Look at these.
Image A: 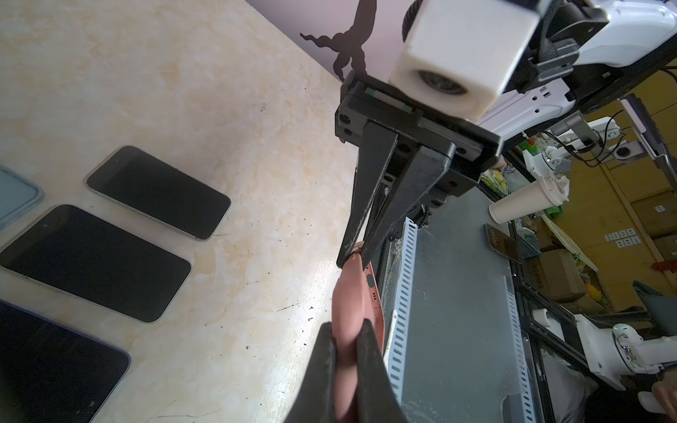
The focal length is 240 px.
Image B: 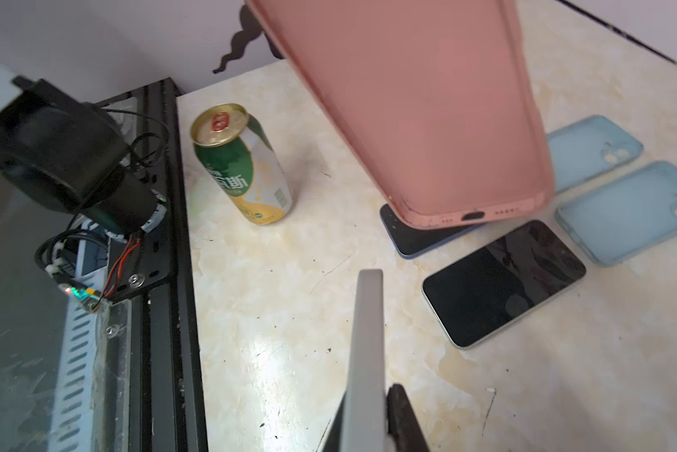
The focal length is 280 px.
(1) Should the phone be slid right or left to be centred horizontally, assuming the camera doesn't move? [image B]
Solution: left
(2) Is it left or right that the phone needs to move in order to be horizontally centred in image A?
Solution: right
